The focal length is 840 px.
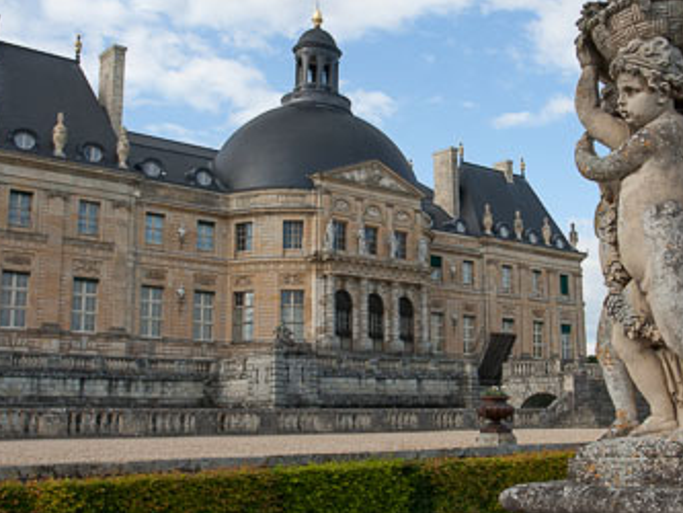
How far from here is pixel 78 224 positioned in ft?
113

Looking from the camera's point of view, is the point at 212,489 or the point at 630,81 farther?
the point at 212,489

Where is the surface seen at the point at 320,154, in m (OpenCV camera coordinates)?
(-0.91, -4.79, 39.84)

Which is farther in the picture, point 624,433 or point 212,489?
point 212,489

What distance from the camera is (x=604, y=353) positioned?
321 cm

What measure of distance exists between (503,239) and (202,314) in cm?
1931

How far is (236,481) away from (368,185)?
31908mm

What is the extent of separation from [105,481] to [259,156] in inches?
1318

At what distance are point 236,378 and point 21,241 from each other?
10787mm

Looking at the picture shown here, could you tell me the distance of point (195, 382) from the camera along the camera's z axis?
1098 inches

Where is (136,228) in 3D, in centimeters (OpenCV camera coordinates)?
(-866, -116, 3645)

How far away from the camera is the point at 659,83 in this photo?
2.93 metres

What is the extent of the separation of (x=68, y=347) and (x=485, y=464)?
26.2 m

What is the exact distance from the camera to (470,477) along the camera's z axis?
9419 millimetres

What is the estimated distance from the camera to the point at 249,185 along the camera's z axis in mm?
39442

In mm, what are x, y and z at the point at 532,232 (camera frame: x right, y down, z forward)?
(11962, -1481, 51571)

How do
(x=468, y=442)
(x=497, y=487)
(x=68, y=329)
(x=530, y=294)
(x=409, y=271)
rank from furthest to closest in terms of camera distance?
(x=530, y=294)
(x=409, y=271)
(x=68, y=329)
(x=468, y=442)
(x=497, y=487)

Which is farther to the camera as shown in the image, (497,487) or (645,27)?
(497,487)

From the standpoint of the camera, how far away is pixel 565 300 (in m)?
50.9

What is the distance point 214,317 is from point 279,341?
974 centimetres

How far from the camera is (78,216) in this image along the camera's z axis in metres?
34.5

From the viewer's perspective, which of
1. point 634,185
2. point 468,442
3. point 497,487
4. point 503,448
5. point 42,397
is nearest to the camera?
point 634,185

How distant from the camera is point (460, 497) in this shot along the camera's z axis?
9338 millimetres
